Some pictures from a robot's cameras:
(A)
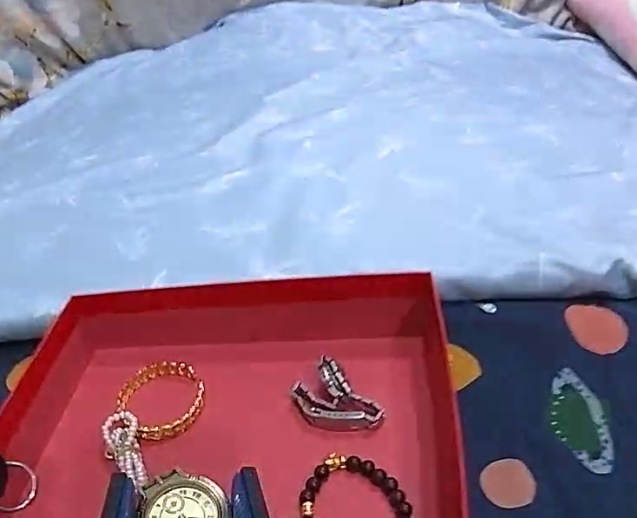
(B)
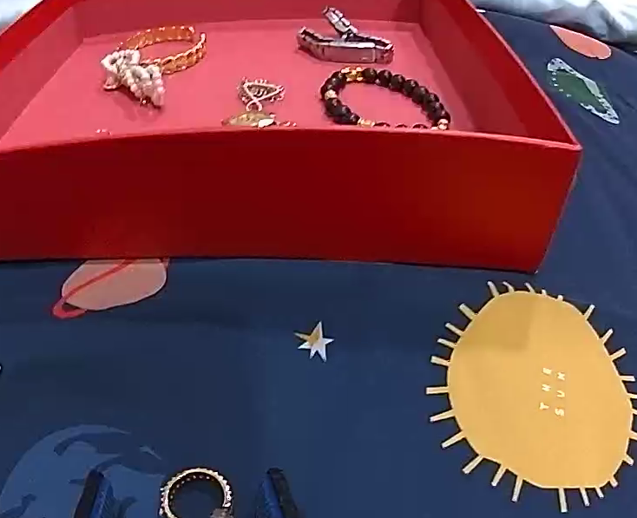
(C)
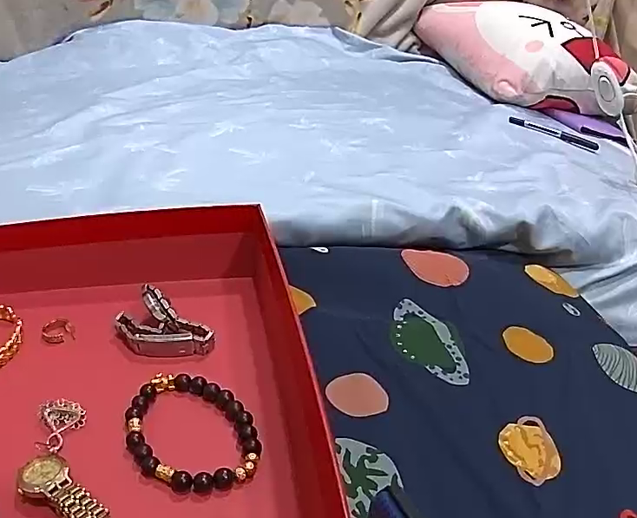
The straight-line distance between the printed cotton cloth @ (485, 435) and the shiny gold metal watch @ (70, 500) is 18.3 centimeters.
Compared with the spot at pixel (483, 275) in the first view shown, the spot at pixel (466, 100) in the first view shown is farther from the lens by 29.2 centimeters.
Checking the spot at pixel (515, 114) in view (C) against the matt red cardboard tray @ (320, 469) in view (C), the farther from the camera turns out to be the spot at pixel (515, 114) in view (C).
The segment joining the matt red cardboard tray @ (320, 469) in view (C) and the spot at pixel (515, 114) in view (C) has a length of 75.3 centimeters.
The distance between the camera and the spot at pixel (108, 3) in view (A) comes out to 94.7 centimeters.
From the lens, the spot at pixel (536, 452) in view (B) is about 13.0 centimeters away.
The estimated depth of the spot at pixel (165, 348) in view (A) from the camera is 35.1 centimeters.
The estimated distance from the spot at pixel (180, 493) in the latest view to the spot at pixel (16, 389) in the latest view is 10.8 centimeters.
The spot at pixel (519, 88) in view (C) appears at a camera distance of 81.8 centimeters.
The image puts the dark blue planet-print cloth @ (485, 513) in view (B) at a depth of 11.9 centimeters.
